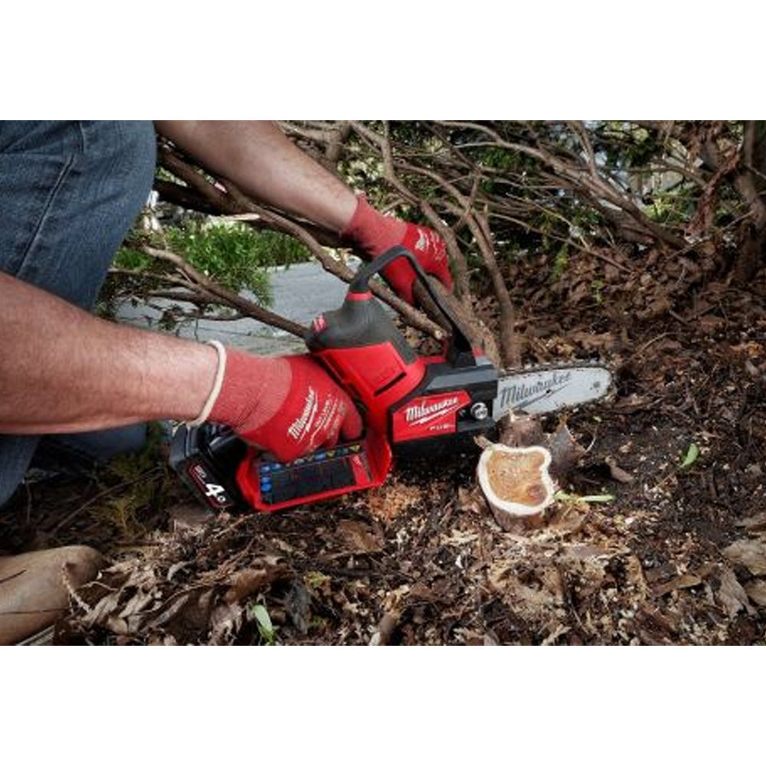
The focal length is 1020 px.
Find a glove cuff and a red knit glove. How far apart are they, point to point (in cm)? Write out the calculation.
Glove cuff: pixel (215, 386), depth ≈ 92.5 cm
Red knit glove: pixel (283, 404), depth ≈ 95.4 cm
Difference across the image ≈ 6.1 cm
Depth difference = 95.4 - 92.5 = 2.9 cm
Total distance = √(difference across the image² + depth difference²) = √(6.1² + 2.9²) = 6.8 cm
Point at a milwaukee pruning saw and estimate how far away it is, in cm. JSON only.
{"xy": [384, 406], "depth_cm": 99.6}
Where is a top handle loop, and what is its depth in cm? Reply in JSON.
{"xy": [404, 253], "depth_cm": 96.9}
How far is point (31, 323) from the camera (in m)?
0.834
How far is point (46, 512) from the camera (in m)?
1.116
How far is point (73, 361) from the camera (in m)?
0.855
